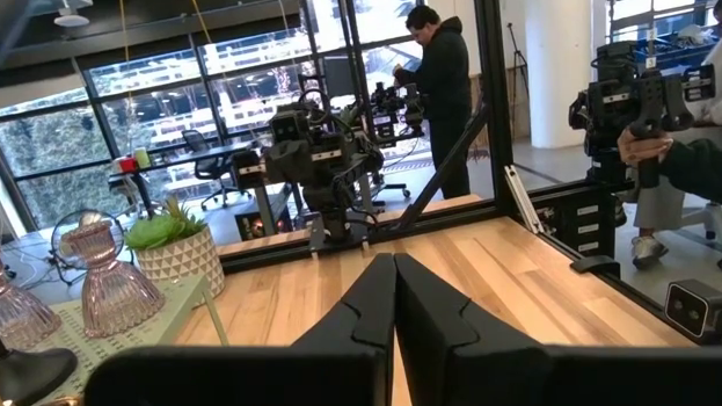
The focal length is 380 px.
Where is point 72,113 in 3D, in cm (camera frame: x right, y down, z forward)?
(-332.8, -103.5, 429.0)

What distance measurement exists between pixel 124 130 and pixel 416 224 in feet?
15.32

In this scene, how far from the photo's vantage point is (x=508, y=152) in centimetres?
76.4

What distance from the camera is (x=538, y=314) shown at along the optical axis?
477 mm

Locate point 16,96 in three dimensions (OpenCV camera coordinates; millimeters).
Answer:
(-3866, -1191, 4184)

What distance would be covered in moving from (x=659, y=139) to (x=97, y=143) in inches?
206.00

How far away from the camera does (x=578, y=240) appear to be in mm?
822

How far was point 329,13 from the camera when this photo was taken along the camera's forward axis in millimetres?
3989

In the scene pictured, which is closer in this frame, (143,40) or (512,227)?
(512,227)

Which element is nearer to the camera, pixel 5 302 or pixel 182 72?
pixel 5 302

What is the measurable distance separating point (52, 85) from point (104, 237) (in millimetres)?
5237

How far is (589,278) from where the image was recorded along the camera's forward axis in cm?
52.7

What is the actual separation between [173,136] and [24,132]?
165.2 cm

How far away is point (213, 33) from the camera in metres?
4.20

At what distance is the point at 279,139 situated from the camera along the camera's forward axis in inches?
24.33

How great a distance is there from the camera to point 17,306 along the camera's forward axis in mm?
337

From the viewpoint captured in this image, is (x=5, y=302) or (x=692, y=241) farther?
(x=692, y=241)
